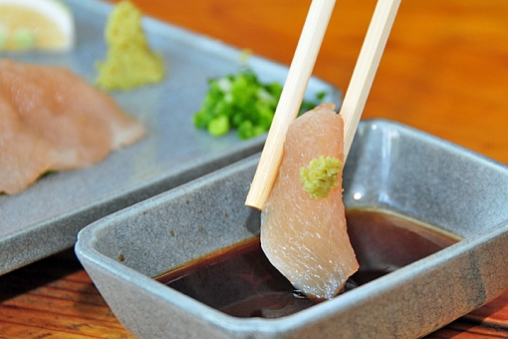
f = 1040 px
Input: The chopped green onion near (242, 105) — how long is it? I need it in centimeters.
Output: About 4.7cm.
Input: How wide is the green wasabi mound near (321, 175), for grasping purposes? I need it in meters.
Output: Maybe 0.011m.
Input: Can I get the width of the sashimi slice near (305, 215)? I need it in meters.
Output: Just about 0.022m.
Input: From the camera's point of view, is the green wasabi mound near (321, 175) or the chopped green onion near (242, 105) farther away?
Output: The chopped green onion is the farther one.
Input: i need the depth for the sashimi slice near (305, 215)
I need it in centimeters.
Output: I'd estimate 27.7cm.
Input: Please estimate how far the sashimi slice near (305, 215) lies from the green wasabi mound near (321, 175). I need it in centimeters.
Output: My estimate is 1.5cm.
